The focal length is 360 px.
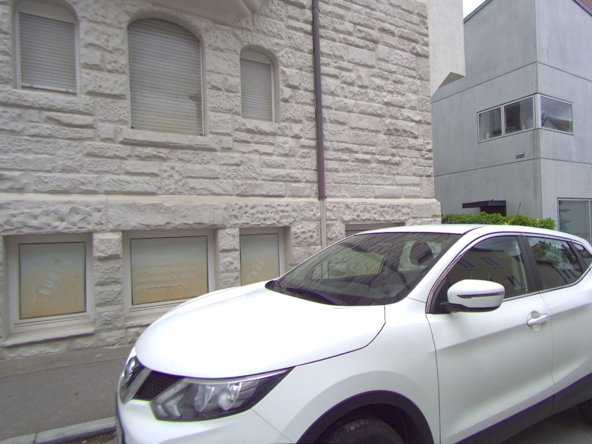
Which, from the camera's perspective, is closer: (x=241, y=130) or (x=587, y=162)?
(x=241, y=130)

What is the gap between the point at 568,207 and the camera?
134 ft

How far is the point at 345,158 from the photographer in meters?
6.36

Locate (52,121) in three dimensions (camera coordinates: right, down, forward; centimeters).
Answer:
(-280, -112, 437)

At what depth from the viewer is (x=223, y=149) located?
535cm

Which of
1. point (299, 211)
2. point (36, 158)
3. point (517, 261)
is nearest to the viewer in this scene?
point (517, 261)

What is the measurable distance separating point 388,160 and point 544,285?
414cm

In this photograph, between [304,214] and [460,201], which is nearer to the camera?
[304,214]

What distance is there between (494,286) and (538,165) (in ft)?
34.1

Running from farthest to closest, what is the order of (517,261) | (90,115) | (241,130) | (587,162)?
(587,162), (241,130), (90,115), (517,261)

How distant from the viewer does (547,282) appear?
10.1 feet

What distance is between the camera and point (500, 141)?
12.6 metres

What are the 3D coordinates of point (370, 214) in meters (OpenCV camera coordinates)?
(1.34, -0.13, 6.49)

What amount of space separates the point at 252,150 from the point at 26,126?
8.88 ft

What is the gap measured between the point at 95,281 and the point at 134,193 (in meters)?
1.12

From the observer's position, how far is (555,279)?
3.00 meters

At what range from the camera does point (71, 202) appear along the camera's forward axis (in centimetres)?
442

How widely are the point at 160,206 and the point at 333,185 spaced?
110 inches

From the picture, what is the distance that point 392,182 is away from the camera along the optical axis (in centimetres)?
688

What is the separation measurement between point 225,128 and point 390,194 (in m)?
3.23

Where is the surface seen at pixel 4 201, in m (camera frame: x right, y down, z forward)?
(-3.16, -0.22, 4.15)

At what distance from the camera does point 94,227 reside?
4.51 m
